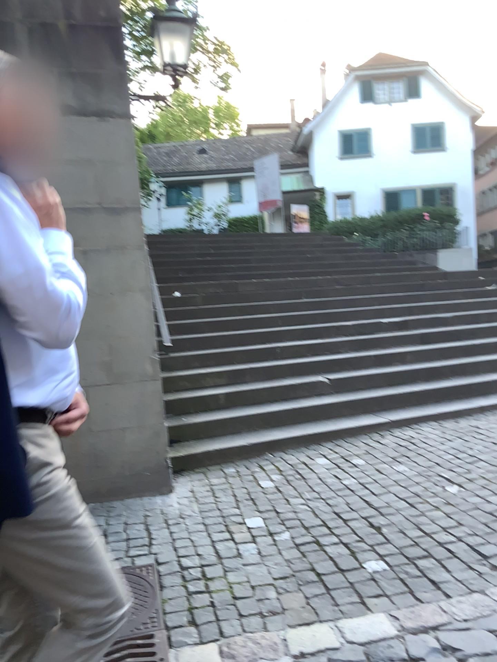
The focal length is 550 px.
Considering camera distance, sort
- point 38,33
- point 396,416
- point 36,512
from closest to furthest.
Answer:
point 36,512, point 38,33, point 396,416

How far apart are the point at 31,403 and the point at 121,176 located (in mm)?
2695

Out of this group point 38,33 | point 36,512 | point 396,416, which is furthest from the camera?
point 396,416

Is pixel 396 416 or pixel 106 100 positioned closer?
pixel 106 100

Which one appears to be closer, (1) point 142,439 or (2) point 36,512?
(2) point 36,512

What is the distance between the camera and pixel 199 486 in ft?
12.2

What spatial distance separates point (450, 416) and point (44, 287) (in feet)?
14.5

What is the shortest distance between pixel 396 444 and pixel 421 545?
1.55m

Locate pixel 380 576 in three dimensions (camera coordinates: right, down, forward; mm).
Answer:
(607, 1154, 2506)

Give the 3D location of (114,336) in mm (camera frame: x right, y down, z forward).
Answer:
(-868, 81, 3574)

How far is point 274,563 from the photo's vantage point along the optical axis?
2.66 meters

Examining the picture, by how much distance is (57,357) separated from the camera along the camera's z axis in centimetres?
123

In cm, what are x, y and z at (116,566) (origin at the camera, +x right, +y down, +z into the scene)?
(-64, 118, 267)

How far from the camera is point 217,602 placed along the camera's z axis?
237 centimetres

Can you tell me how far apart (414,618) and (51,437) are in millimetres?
1706

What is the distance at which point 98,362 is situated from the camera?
141 inches

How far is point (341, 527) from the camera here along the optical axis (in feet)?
9.82

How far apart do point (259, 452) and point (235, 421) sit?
44 cm

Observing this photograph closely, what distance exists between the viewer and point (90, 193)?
139 inches

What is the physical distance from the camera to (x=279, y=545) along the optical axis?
2.84m

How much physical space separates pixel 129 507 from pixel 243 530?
820 mm

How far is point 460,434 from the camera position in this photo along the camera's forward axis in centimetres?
438
